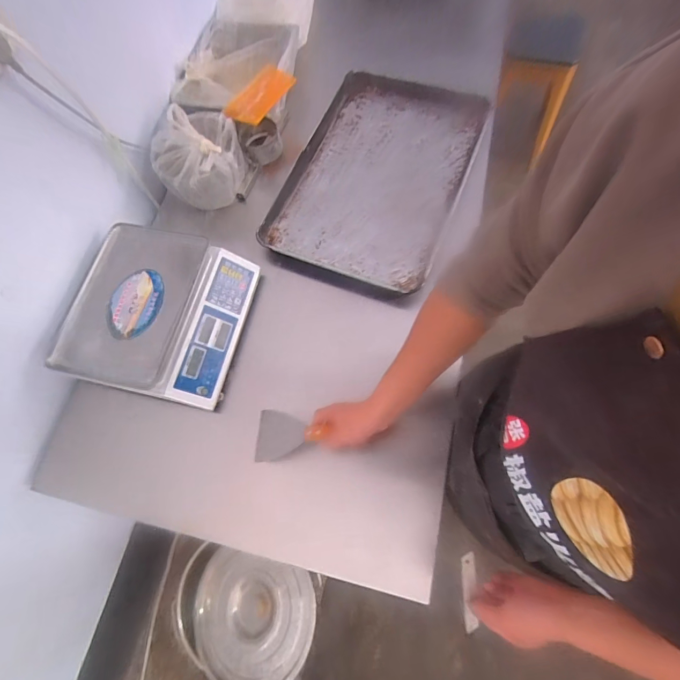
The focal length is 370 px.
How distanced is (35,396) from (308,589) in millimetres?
842

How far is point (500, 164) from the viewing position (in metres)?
2.010

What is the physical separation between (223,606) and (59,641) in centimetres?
46.8

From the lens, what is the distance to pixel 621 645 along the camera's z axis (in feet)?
1.329

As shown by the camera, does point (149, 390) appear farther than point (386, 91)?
No

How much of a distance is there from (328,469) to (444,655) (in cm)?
98.6

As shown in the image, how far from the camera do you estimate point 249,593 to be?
102.5 centimetres

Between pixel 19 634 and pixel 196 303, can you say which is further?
pixel 19 634

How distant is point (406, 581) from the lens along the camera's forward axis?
2.145ft

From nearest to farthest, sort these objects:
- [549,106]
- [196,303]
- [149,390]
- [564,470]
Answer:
[564,470]
[149,390]
[196,303]
[549,106]

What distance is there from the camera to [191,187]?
84.4 cm

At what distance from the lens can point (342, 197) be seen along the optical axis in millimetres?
941

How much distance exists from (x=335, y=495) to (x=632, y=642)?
19.25 inches

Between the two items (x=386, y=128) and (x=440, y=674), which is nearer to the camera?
(x=386, y=128)

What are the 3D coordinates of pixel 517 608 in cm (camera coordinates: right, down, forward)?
(22.9, 34.8, 47.9)

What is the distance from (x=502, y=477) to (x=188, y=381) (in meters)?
0.575

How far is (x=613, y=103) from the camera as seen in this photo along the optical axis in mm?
241

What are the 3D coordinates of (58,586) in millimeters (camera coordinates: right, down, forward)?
(-769, 675, 1013)

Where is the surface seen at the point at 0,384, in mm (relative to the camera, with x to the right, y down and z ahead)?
(-760, 100, 830)

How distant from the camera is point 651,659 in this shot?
0.389 metres

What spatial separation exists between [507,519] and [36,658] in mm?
1319

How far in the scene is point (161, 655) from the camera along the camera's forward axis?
1.335m

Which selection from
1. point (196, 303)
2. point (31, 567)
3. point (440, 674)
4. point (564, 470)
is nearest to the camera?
point (564, 470)
